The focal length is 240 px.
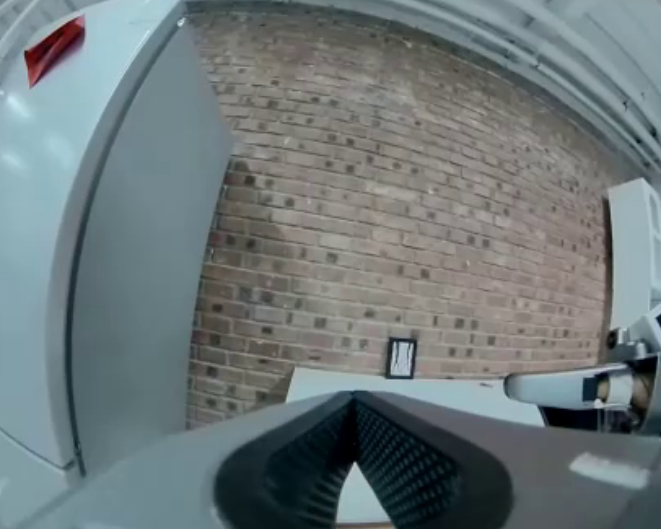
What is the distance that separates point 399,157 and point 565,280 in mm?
1067

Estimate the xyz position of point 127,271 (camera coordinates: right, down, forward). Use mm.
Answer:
(-390, 9, 402)

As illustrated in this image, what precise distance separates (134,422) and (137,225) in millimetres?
433

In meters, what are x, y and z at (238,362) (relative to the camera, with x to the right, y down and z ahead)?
(-0.324, 0.339, 0.799)

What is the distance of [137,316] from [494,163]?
1409mm

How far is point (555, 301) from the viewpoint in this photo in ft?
3.096

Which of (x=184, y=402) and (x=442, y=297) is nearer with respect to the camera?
(x=184, y=402)

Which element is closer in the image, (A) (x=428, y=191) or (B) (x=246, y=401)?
(B) (x=246, y=401)

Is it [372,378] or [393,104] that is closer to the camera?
[372,378]

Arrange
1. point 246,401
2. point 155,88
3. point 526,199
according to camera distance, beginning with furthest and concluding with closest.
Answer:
1. point 526,199
2. point 246,401
3. point 155,88

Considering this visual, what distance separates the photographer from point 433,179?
3.056ft

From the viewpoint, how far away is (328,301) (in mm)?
849

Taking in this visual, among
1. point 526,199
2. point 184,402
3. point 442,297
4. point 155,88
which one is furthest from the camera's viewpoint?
point 526,199

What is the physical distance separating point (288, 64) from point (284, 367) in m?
1.258

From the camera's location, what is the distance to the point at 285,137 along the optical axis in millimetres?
893

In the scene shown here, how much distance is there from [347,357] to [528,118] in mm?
1587

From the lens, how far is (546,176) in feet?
3.301

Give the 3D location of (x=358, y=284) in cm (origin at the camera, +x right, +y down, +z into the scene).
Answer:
(10.1, 6.9, 86.5)

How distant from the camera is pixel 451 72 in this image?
1009 millimetres

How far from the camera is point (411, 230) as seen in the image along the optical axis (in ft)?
2.958

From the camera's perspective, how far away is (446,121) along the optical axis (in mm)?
969

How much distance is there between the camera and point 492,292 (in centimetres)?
91.2

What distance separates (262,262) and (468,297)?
801mm
